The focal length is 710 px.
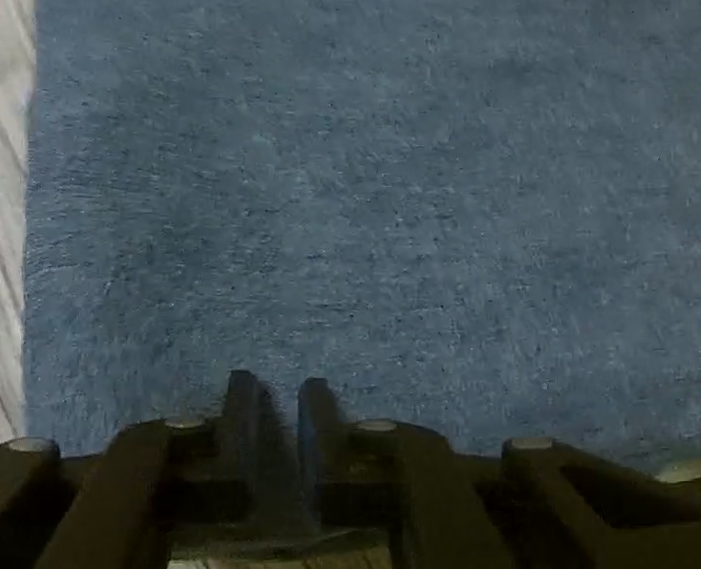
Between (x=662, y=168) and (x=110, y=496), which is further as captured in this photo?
(x=662, y=168)

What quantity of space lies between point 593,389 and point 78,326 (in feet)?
0.46

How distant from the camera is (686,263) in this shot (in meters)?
0.22

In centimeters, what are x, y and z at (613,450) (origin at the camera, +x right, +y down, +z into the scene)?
(7.3, 4.6, 18.3)

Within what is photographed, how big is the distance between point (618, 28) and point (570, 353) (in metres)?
0.15

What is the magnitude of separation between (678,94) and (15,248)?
257mm

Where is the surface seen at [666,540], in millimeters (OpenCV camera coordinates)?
(35, 29, 70)

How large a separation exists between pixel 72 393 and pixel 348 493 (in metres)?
0.10

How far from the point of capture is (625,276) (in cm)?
21.2

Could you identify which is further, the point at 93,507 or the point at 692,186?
the point at 692,186

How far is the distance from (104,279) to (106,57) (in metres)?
0.08

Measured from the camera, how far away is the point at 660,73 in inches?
10.17

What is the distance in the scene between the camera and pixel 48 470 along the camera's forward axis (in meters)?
0.09

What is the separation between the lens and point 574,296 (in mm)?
205

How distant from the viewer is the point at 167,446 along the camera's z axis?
10.1cm

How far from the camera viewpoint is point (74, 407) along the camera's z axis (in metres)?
0.17

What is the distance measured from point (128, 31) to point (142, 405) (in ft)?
0.42

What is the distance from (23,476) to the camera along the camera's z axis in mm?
81

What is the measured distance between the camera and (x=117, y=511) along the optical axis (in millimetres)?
78

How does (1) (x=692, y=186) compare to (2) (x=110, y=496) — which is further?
(1) (x=692, y=186)

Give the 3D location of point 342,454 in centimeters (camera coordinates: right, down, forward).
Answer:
(-0.1, 2.6, 10.6)
